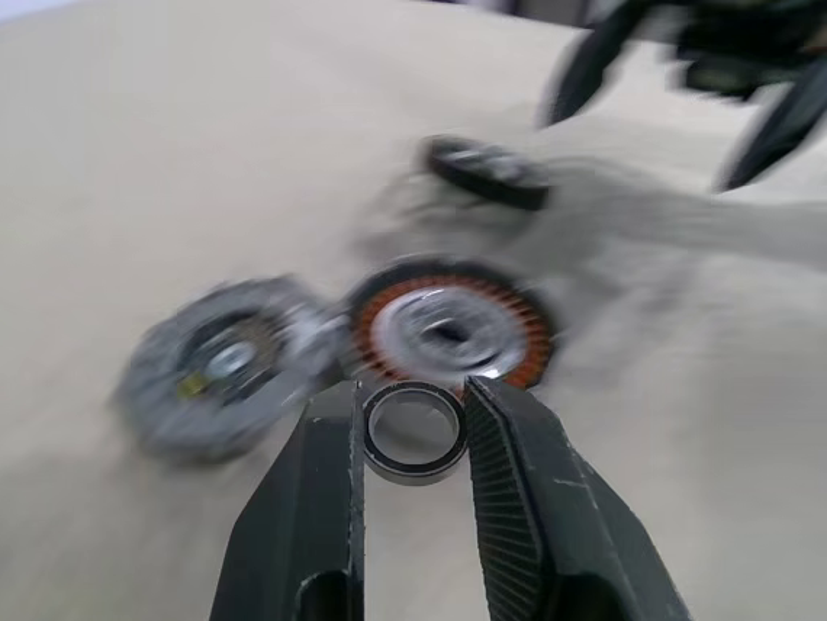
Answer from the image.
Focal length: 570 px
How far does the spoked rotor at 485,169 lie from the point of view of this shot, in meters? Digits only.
0.320
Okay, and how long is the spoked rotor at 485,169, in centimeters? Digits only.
7.5
